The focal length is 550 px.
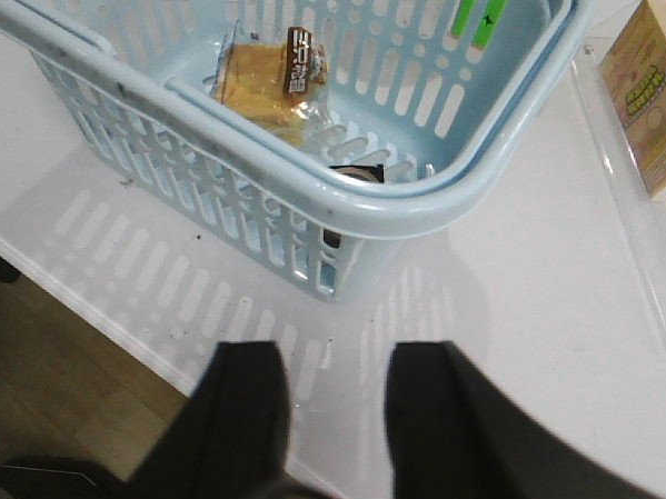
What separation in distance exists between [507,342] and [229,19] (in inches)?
13.98

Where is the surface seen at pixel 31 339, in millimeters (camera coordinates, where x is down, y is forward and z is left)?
(190, 1161, 637)

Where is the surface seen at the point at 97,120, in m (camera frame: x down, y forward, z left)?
(-0.084, 0.353, 0.153)

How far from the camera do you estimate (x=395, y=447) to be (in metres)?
0.095

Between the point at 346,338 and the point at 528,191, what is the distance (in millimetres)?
206

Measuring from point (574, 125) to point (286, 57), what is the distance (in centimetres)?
27.2

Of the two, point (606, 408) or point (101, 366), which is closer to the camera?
point (606, 408)

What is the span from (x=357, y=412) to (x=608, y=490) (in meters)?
0.307

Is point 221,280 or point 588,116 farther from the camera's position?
point 588,116

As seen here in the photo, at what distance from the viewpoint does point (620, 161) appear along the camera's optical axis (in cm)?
48.8

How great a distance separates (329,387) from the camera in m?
0.371

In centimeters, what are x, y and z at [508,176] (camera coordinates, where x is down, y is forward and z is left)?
(-6.3, 47.0, -15.0)

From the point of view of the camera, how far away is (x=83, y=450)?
3.517 ft

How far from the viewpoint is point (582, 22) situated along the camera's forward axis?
0.285 meters

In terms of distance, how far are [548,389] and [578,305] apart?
0.074m

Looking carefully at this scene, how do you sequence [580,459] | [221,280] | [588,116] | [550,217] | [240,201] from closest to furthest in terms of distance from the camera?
[580,459]
[240,201]
[221,280]
[550,217]
[588,116]

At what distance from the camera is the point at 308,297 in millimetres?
399

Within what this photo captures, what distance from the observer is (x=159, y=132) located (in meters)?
0.332

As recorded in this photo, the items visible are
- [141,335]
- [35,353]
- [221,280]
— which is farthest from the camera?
[35,353]

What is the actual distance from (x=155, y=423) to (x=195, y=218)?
2.735 ft

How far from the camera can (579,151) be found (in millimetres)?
492

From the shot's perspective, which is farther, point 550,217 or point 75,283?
point 550,217

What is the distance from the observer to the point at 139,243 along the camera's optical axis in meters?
0.404
